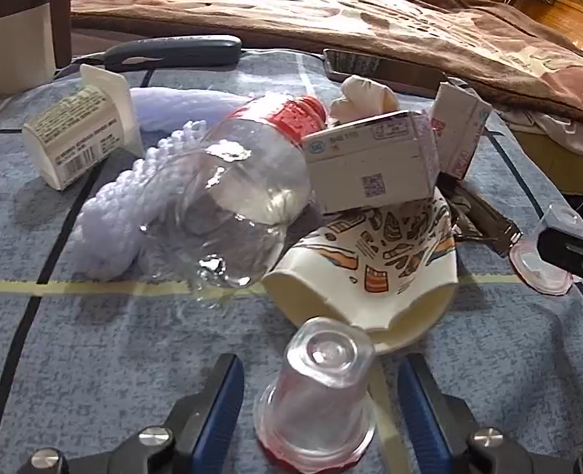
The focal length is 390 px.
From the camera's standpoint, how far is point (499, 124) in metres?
0.376

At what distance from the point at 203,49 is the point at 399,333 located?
345 mm

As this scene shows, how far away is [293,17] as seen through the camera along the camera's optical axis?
2.831 feet

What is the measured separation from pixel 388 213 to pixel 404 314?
61mm

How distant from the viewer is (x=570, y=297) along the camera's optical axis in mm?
183

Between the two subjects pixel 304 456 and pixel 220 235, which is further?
pixel 220 235

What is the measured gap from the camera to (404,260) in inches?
6.48

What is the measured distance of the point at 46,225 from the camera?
0.184 meters

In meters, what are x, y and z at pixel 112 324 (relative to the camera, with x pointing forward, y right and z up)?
(0.148, -0.076, -0.035)

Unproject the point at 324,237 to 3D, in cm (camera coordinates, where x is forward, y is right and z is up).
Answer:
(16.3, 1.4, 0.0)

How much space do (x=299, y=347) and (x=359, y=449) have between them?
4.7 cm

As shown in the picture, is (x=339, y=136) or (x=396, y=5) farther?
(x=396, y=5)

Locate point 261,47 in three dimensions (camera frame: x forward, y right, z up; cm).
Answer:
(65.1, -6.0, 34.9)

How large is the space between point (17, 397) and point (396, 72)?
1.448ft

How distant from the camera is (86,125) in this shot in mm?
194

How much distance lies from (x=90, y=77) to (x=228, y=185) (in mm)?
148

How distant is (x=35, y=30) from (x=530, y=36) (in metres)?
1.628

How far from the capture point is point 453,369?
0.145 metres

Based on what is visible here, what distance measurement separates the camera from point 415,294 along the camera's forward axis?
126 millimetres

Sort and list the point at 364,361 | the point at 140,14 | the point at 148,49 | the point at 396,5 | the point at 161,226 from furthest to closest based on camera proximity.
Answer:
1. the point at 396,5
2. the point at 140,14
3. the point at 148,49
4. the point at 161,226
5. the point at 364,361

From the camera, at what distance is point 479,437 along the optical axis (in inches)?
2.74

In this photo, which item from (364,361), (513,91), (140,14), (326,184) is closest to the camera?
(364,361)

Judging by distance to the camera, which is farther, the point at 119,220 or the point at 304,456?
the point at 119,220
